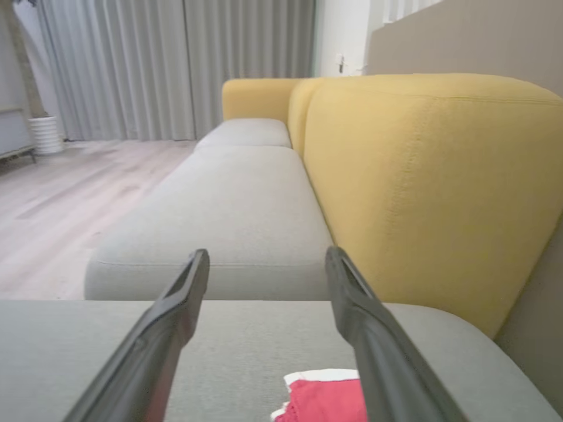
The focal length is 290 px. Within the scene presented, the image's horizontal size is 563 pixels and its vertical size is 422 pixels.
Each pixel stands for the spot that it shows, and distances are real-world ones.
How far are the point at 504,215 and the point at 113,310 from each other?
0.621 metres

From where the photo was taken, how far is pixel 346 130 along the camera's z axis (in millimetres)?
738

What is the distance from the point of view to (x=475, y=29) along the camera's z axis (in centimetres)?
75.4

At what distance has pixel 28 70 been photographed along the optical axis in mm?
2694

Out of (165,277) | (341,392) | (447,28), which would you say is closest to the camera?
(341,392)

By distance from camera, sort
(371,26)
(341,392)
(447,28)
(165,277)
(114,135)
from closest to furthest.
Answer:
(341,392), (165,277), (447,28), (371,26), (114,135)

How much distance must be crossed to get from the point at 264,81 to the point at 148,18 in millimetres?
1655

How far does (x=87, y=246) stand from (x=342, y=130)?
1.202 metres

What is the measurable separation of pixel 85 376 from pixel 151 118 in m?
3.818

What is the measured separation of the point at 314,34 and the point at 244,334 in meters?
3.695

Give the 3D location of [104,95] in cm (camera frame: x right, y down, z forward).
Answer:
(-213.9, -140.5, 343.7)

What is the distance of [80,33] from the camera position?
3164 mm

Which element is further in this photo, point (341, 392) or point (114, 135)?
point (114, 135)

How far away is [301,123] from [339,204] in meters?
0.997

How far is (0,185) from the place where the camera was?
1.995 meters

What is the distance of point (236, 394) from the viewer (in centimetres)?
27.9

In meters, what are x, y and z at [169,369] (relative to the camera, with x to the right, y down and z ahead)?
(-0.029, 0.041, 0.069)

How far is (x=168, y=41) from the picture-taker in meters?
3.271

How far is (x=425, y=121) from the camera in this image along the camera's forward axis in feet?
1.479

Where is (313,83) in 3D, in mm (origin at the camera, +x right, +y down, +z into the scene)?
(163, -665, 1574)

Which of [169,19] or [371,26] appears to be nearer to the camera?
[371,26]

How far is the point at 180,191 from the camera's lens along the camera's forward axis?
871 millimetres
